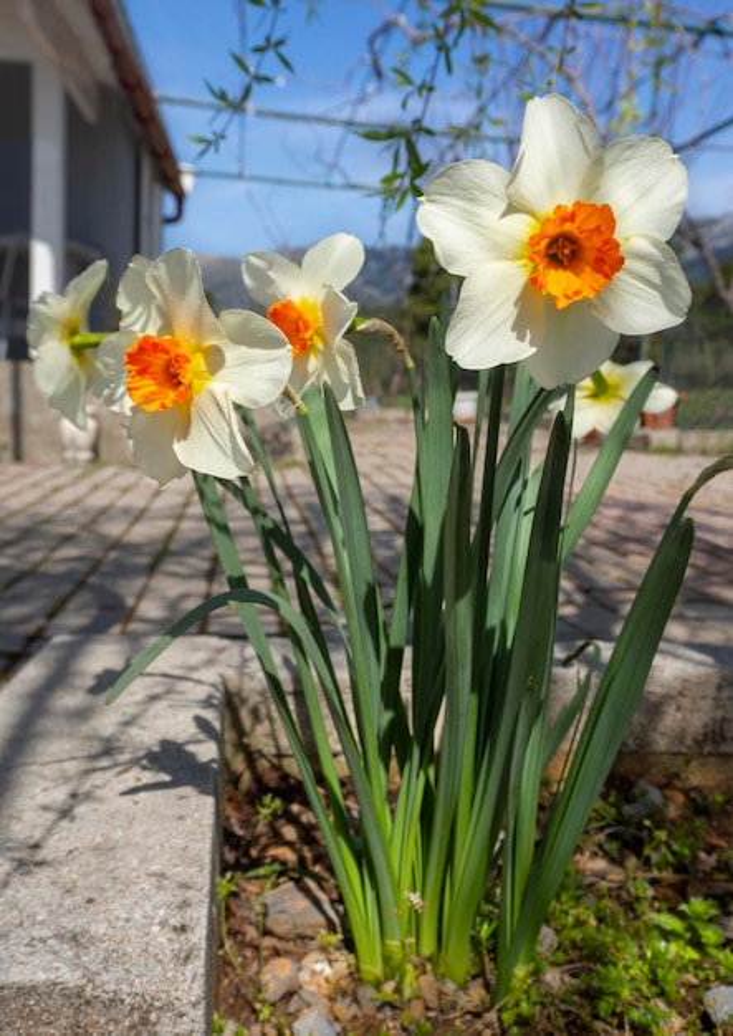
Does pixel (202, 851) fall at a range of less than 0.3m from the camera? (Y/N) N.
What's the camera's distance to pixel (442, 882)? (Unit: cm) About 59.7cm.
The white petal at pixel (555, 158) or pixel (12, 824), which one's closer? The white petal at pixel (555, 158).
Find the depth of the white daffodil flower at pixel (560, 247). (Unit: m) About 0.447m.
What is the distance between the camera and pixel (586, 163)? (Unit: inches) About 17.8in.
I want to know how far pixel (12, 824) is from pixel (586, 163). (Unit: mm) About 337mm.
